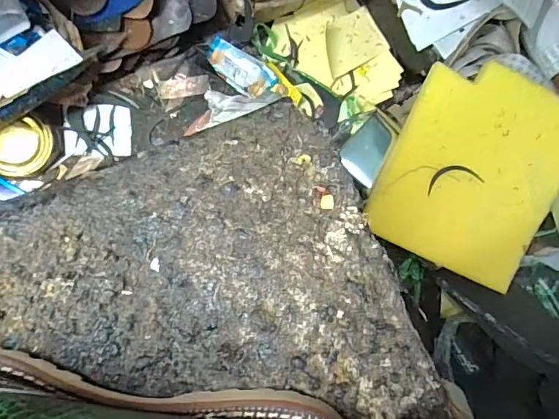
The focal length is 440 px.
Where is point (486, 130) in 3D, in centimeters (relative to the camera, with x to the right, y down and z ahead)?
(28.0, -10.7, 59.7)

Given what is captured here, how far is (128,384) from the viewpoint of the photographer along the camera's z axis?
0.253m

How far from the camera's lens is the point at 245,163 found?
0.290 metres

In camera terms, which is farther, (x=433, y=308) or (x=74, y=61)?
(x=433, y=308)

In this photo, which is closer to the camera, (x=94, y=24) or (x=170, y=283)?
(x=170, y=283)

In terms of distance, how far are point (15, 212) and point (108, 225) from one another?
6.2cm

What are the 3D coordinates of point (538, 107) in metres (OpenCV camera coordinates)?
(0.342, -0.135, 0.584)

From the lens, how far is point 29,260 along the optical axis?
10.75 inches

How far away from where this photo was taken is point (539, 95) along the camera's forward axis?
1.901ft

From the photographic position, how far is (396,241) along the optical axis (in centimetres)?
59.8

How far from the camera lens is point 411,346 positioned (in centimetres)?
26.1

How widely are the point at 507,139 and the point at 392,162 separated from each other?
0.158m

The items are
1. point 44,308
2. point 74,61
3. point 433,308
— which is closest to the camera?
point 44,308

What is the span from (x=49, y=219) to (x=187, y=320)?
11.0cm

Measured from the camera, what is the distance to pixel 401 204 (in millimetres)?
594

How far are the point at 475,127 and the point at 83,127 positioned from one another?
580 millimetres

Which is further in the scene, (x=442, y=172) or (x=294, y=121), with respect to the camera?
(x=442, y=172)

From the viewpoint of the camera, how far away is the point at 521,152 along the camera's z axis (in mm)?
595

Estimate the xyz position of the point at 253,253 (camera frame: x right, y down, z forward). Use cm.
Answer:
(-1.6, 2.7, 27.6)

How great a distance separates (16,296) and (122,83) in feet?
1.648

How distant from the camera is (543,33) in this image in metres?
0.659

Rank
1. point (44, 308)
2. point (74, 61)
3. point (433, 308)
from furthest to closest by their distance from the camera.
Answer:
point (433, 308)
point (74, 61)
point (44, 308)

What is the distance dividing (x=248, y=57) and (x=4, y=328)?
54.3 centimetres
